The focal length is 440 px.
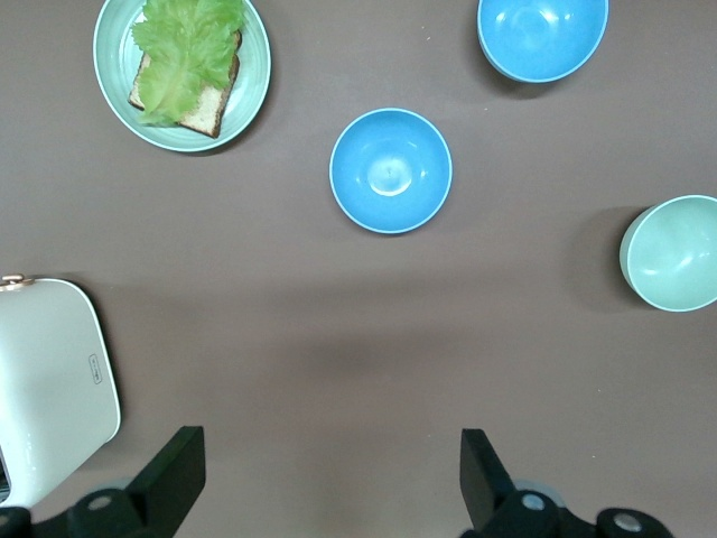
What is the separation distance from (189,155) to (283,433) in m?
0.379

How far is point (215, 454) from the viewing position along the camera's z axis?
596 mm

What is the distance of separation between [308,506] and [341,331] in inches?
10.34

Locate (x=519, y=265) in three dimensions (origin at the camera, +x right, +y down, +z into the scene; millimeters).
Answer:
(196, -11, 540)

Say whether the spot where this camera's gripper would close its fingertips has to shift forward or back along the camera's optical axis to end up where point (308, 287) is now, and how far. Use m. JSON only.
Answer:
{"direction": "forward", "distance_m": 0.385}

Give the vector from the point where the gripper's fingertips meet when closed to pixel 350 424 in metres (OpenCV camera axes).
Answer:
(-0.006, 0.140, 0.418)

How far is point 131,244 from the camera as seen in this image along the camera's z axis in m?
0.542

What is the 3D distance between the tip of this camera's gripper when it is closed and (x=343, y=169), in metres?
0.375

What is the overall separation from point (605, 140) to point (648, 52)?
10.4 cm

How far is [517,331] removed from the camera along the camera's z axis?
555mm

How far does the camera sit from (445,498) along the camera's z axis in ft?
1.971

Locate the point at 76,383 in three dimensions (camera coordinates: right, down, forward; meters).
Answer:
(-0.324, 0.125, 0.489)

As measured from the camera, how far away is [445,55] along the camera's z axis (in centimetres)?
49.6

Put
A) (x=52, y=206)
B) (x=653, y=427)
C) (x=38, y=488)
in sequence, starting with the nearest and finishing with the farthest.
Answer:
(x=38, y=488) → (x=52, y=206) → (x=653, y=427)

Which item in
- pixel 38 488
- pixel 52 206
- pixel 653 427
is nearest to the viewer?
pixel 38 488

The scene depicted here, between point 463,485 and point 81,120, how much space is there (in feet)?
1.911

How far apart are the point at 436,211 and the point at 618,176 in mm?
236

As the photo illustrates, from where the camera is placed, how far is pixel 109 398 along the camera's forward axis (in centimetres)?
54.7

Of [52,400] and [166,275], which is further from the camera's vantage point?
[166,275]

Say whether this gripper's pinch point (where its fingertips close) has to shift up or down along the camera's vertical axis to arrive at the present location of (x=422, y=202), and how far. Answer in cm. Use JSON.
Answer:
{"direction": "up", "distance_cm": 14.5}

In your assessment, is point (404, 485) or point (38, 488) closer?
point (38, 488)

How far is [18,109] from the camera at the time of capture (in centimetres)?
51.4

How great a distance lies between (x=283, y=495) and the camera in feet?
1.987

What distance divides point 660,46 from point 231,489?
77.5cm

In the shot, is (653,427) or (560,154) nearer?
(560,154)

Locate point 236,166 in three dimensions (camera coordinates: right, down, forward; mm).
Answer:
(-151, -130, 523)

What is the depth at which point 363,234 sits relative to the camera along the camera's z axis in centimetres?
53.6
